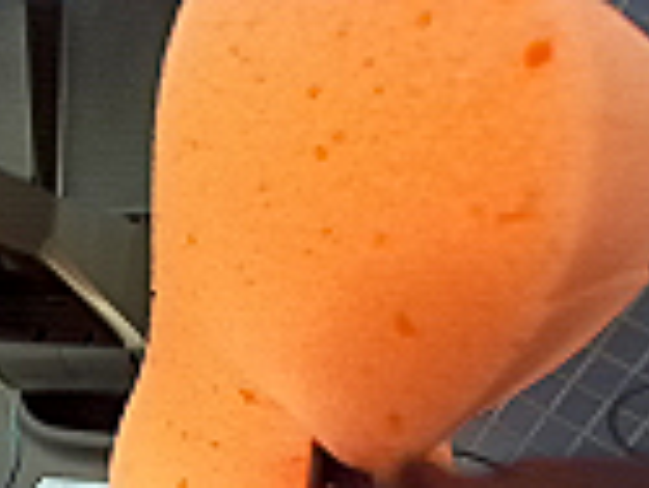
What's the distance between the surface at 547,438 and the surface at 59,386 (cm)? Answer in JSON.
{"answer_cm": 63.2}
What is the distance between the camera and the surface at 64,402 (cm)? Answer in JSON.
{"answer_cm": 39.2}
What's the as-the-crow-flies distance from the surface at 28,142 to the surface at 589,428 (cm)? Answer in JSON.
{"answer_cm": 76.9}
